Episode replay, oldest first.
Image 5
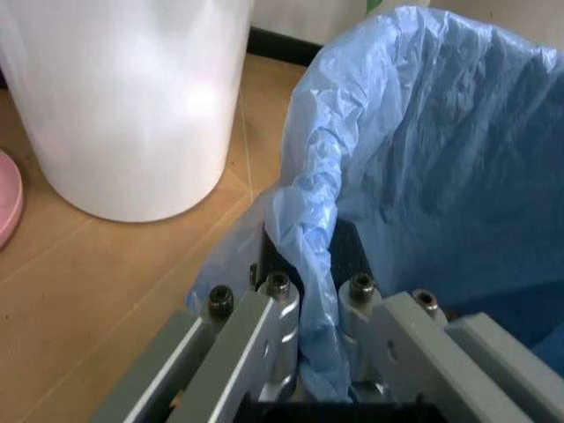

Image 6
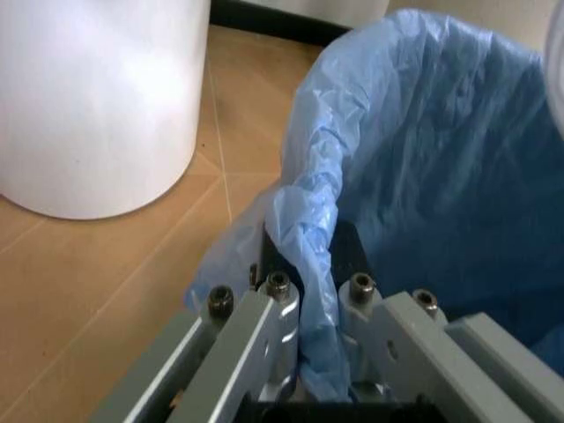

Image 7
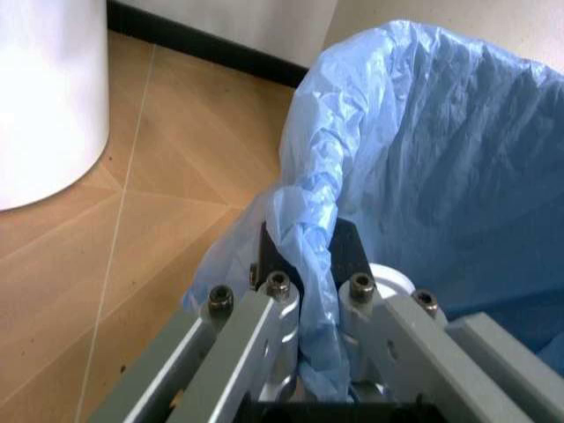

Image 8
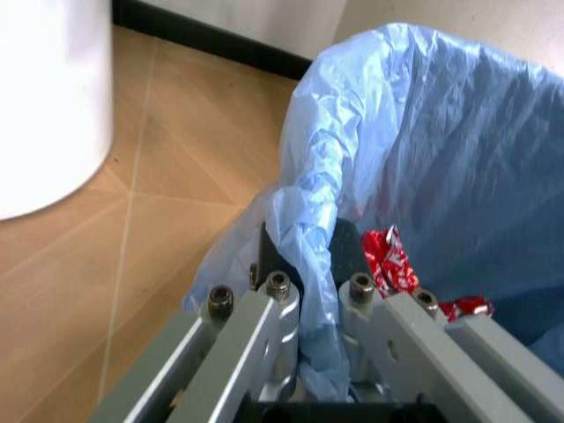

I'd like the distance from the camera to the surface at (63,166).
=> 16.7 in
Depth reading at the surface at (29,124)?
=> 14.0 in
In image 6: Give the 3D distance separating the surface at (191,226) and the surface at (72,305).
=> 7.1 in
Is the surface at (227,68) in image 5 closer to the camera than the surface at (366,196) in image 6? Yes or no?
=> No
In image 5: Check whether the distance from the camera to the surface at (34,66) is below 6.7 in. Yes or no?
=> No
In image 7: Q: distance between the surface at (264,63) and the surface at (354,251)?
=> 34.1 in
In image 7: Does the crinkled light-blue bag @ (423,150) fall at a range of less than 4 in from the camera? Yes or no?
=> No
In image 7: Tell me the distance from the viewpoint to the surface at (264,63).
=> 35.0 in
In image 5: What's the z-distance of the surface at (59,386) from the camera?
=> 13.0 in
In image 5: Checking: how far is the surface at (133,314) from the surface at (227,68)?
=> 11.5 in
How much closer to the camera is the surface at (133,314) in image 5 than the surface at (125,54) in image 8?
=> 11.7 in
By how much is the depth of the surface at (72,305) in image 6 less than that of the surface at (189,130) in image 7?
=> 12.1 in
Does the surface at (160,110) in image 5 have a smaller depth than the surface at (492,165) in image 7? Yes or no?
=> No
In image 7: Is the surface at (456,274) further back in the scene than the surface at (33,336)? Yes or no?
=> No
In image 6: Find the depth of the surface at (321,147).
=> 3.6 in
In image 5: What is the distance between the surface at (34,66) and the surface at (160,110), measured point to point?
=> 5.4 in
